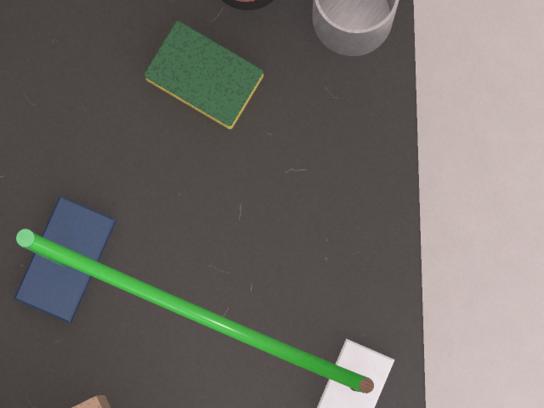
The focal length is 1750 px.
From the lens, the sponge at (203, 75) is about 5.5 ft away.
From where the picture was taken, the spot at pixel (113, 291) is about 5.6 ft away.
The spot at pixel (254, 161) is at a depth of 5.6 ft.
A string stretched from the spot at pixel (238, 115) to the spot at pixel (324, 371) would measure 1.1 ft.
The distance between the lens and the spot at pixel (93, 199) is 5.6 ft.
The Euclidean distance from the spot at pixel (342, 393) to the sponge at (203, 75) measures 1.1 ft.
